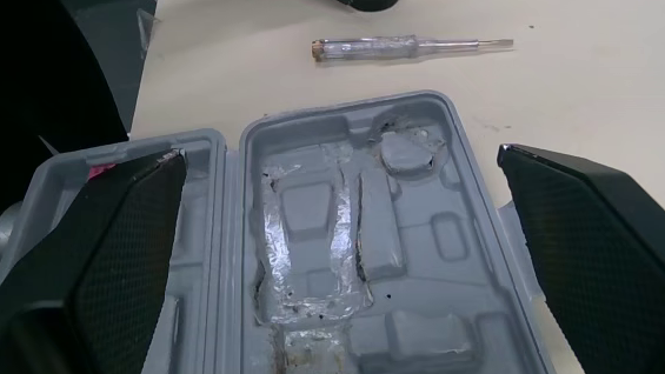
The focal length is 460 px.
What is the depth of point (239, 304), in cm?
20.6
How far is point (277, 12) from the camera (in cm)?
36.7
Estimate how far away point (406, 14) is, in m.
0.335
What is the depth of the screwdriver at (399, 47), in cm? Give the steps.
Actual span: about 13.0 cm
Edge pixels: (312, 51), (513, 42)
Span in pixels = sqrt((513 - 312)^2 + (51 - 42)^2) = 201 px
Depth = focal length * actual span / span in pixels = 460 * 13.0 / 201 = 29.8 cm
